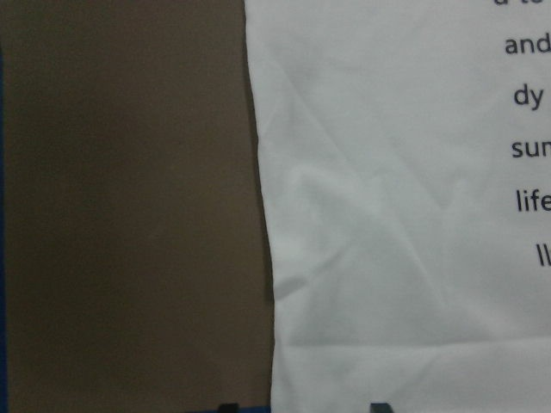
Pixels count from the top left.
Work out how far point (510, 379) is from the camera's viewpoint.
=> 15.7cm, roughly.
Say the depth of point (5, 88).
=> The camera is 16.9cm from point (5, 88).
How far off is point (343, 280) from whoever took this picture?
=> Roughly 16.0cm from the viewpoint.
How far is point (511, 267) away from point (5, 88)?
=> I'd say 22.2cm.
